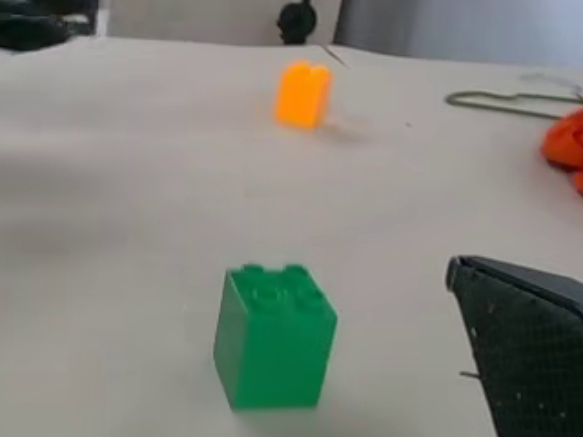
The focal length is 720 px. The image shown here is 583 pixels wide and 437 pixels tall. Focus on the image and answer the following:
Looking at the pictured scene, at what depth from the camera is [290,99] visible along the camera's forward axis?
55.8 centimetres

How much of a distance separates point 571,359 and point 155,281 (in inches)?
9.78

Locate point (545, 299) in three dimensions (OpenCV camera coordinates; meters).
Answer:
(0.028, 0.009, 0.087)

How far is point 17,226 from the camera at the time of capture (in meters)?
0.33

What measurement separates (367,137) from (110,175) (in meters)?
0.23

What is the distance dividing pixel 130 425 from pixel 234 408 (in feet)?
0.12

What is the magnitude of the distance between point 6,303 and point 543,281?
23.6 cm

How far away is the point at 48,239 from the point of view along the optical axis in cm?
32.9

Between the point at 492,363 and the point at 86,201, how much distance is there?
30.6 centimetres

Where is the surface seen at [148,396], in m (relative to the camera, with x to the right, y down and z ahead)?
(-0.049, 0.062, 0.244)

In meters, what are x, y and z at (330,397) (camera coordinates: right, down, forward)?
(0.014, 0.065, 0.264)

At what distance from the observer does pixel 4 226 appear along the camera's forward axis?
33.2 cm

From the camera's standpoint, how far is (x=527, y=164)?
0.56m

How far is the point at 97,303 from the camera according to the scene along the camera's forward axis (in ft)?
0.94

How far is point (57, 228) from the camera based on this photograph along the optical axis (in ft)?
1.11

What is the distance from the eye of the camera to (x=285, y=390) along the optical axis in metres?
0.25

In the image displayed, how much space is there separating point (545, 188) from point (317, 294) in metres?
0.32

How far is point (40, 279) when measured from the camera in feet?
0.97
